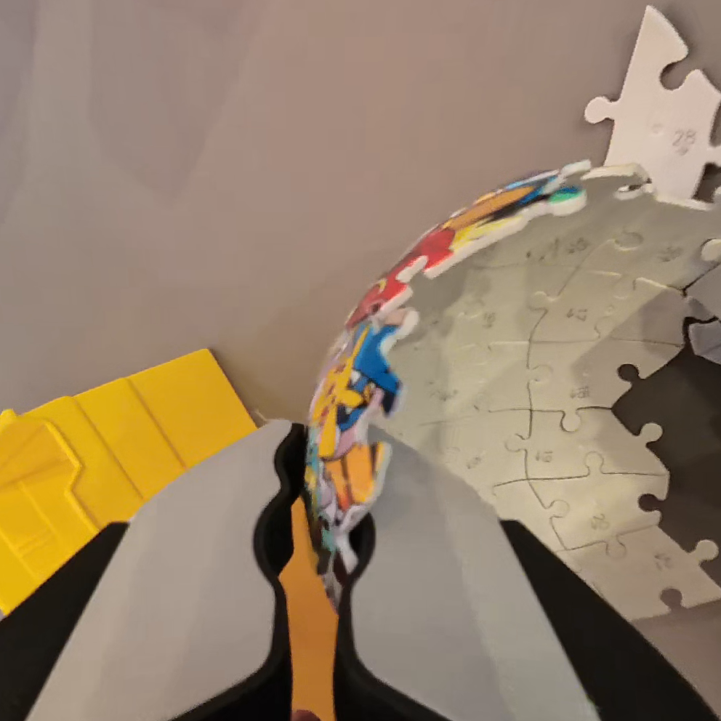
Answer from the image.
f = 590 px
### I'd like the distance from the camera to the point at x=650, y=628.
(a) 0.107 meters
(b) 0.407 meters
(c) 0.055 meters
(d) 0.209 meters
d

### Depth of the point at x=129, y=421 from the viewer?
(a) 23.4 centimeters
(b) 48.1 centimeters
a

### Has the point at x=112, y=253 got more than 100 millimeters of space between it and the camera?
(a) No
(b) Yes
b

